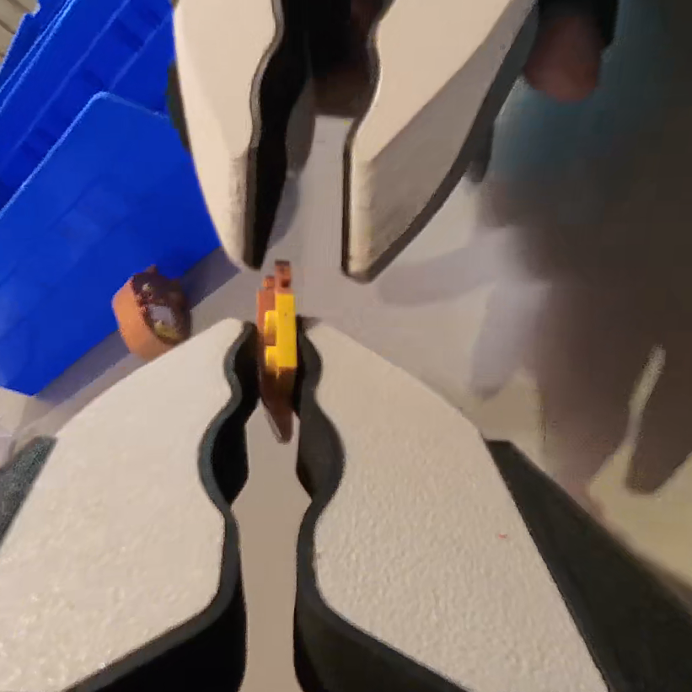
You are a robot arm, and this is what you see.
Q: From this vantage point, how far off is the point at (x=35, y=461)? I need it in mm. Digits only.
A: 85
Q: From this vantage point, how far off is the point at (x=44, y=120)? I need it in mm. Digits only.
A: 525
Q: From this vantage point, how far off is the point at (x=222, y=469)? I need it in mm. Digits only.
A: 98
Q: From this vantage point, how far off is the point at (x=297, y=144)? I need it in mm. Digits only.
A: 177
